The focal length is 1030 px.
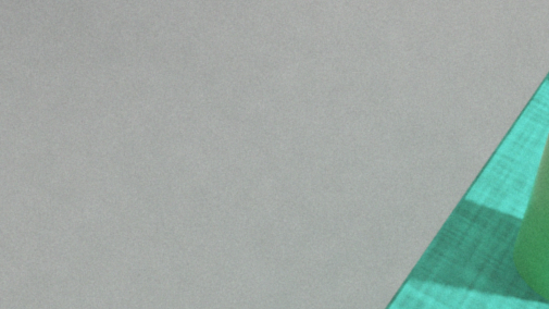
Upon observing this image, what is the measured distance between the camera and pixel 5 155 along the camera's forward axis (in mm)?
1577

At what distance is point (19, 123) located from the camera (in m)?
1.636

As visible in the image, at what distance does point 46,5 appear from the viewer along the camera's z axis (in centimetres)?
188.3

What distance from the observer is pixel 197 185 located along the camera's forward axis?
161.4cm

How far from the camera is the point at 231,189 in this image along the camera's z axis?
1.622 metres

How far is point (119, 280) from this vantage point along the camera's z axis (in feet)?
4.718

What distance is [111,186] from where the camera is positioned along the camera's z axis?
157.3cm

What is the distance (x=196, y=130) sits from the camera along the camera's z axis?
1713 millimetres

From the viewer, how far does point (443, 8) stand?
7.163ft
